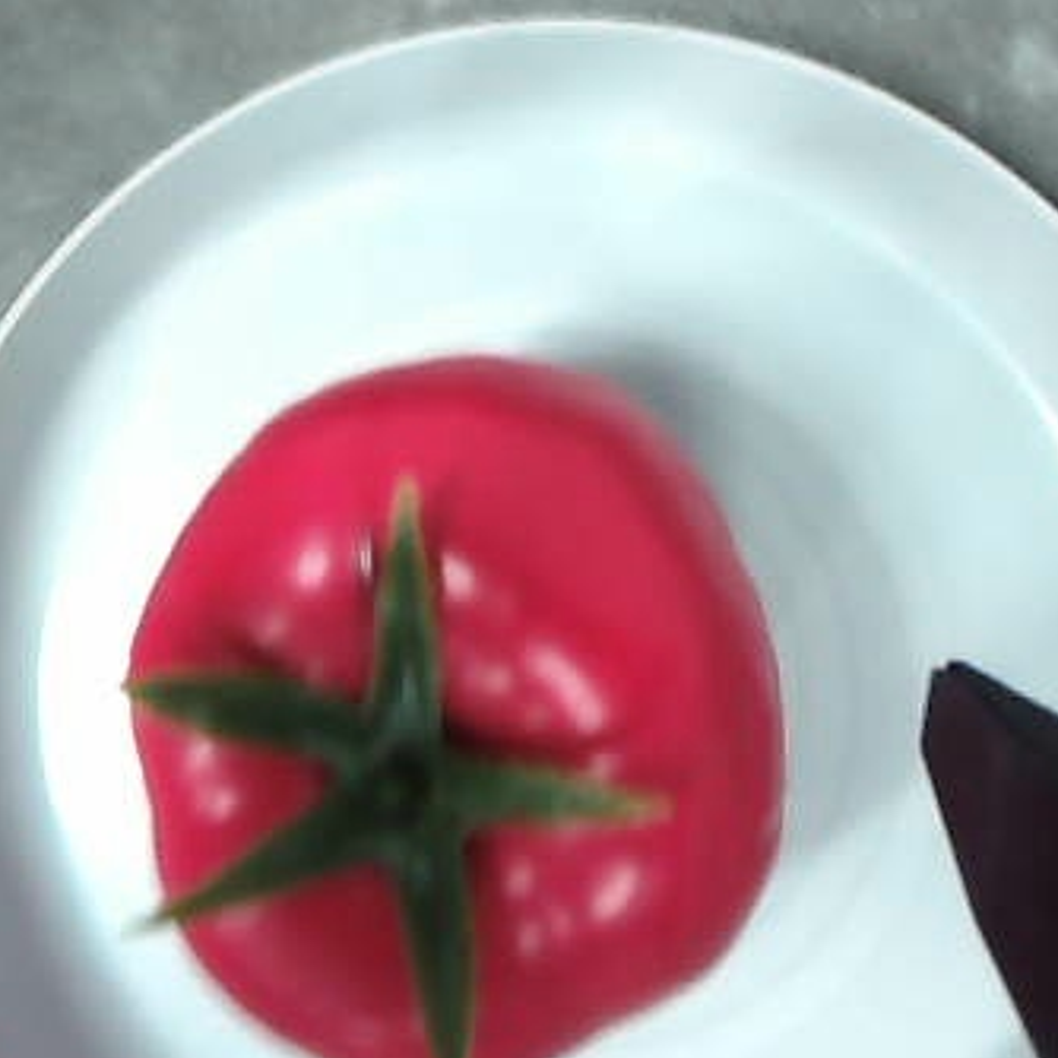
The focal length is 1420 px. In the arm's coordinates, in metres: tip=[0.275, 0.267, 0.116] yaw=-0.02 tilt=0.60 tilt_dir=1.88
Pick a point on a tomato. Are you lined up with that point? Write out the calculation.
Tomato: at (460, 723)
Spot straight below the gripper: (445, 705)
Error right in the image ~ 0.001 m
Error up in the image ~ -0.002 m
Image right, in the arm's axes = (cos(yaw), sin(yaw)) = (cos(-0.02), sin(-0.02)) = (1.000, -0.020)
Image up, in the arm's axes = (-sin(yaw), cos(yaw)) = (0.020, 1.000)
Move = error right * image right + error up * image up = 0.001 * (1.000, -0.020) + (-0.002) * (0.020, 1.000) = (0.001, -0.002) m
Goal = tip + move = (0.275, 0.267) + (0.001, -0.002) = (0.276, 0.265) m
Distance to move = sqrt(0.001**2 + (-0.002)**2) = 0.002 m
Lined up (within 0.02 m)? 0.002 < 0.02, so yes
